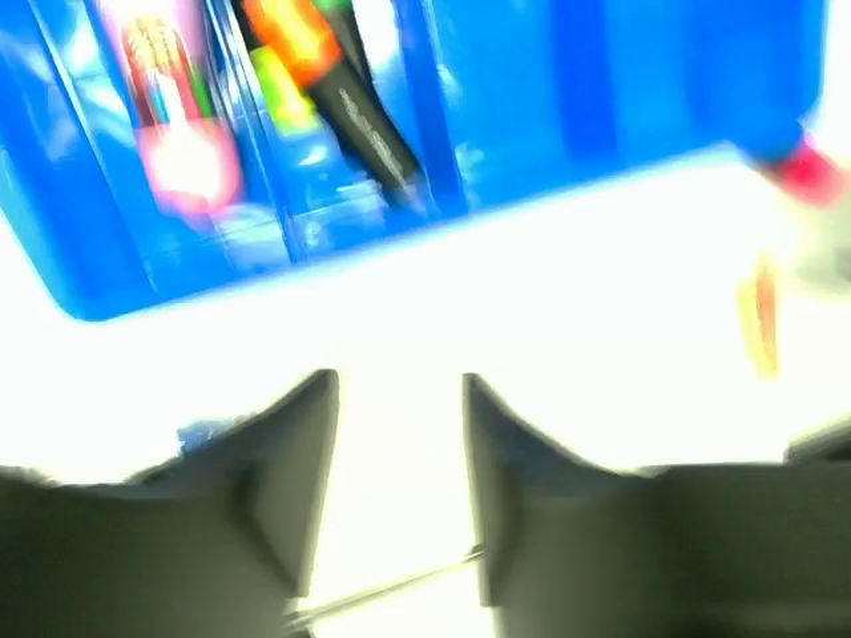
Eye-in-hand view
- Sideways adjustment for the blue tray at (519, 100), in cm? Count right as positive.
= 6.2
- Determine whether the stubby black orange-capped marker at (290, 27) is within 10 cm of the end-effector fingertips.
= no
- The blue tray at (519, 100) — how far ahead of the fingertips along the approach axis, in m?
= 0.199
